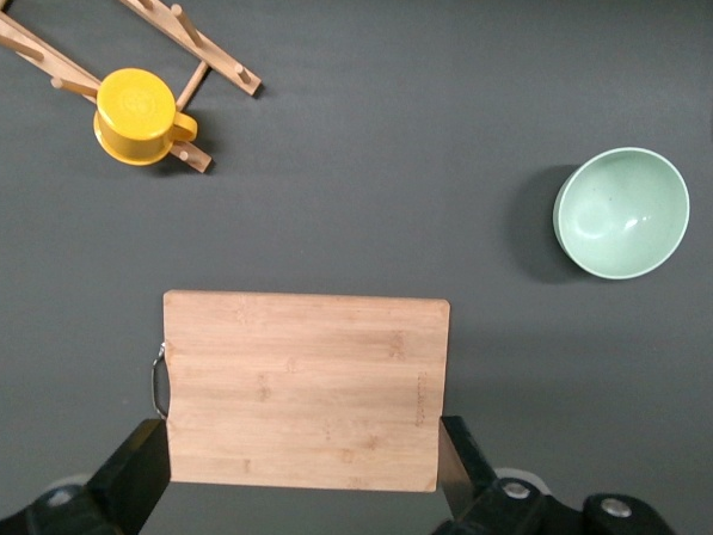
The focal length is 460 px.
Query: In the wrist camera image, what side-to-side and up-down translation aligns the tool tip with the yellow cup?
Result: 16.7 cm left, then 17.6 cm up
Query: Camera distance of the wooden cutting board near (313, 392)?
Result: ~54.7 cm
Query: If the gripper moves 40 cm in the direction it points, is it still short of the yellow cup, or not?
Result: no
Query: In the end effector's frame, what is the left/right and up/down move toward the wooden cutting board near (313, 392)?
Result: 1.5 cm left, then 11.2 cm down
